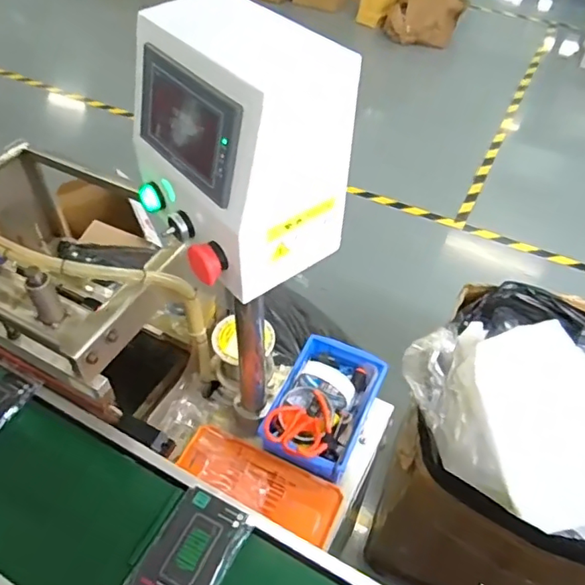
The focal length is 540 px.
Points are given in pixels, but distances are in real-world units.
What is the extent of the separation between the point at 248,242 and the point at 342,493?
0.47 m

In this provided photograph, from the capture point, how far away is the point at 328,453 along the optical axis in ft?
2.59

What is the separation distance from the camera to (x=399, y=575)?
4.416 ft

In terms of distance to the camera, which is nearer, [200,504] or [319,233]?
[319,233]

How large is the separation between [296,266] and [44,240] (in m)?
0.64

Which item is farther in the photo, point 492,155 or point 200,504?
point 492,155

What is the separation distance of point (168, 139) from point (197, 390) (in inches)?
19.65

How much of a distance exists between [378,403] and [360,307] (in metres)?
1.37

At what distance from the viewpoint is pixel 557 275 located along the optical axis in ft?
6.69

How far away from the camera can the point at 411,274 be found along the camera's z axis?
7.238ft

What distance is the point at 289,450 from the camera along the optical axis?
734 mm

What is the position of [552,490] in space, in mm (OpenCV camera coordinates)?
(435, 331, 922)

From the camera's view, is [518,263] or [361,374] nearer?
[361,374]

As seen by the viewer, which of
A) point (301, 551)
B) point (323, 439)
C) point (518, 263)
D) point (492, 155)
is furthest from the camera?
point (492, 155)

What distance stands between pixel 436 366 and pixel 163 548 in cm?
59.4

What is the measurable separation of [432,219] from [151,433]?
1.69m

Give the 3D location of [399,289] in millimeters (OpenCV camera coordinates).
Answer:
(439, -12, 2221)

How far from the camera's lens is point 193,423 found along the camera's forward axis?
2.715 feet

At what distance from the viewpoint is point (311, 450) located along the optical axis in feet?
2.43

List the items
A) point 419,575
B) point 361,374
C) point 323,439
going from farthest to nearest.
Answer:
point 419,575 > point 361,374 > point 323,439

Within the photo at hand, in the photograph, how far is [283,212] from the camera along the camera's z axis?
0.45 meters

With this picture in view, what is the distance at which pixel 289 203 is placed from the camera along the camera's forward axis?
454 millimetres

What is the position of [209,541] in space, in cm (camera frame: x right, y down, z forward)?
(-9.7, 29.0, 63.2)
